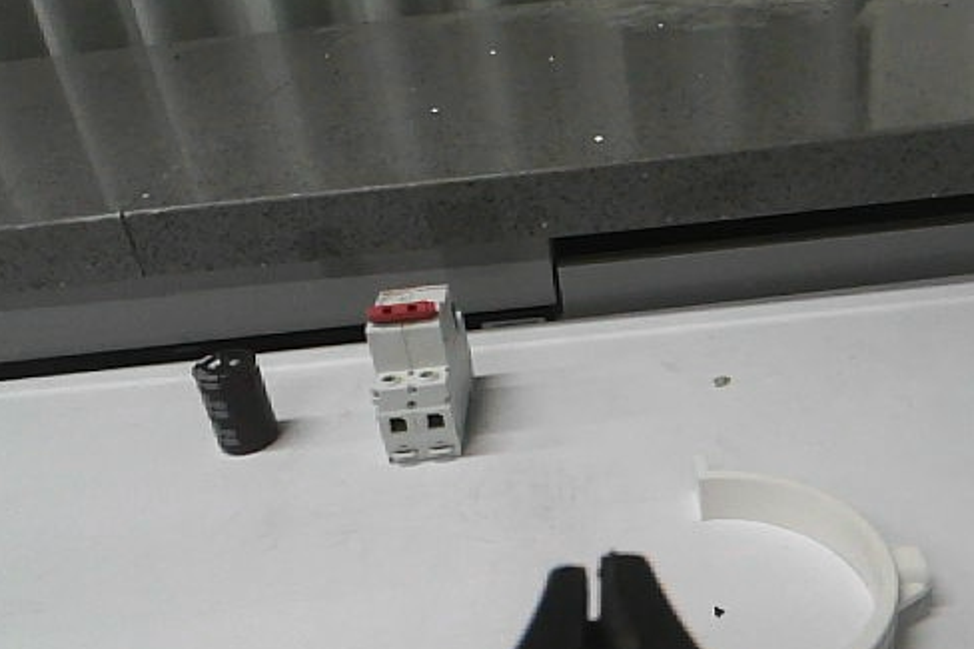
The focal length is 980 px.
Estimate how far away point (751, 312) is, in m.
0.571
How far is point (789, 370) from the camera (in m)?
0.511
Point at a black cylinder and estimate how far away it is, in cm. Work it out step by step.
Pixel: (226, 376)
Opposite edges: (219, 351), (252, 451)
Apparent size = √((252 − 219)² + (451 − 351)²) = 105 px
True size ≈ 5.3 cm
Distance = focal length × true size ÷ apparent size = 980 × 5.3 ÷ 105 = 49.5 cm
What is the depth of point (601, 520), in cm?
42.0
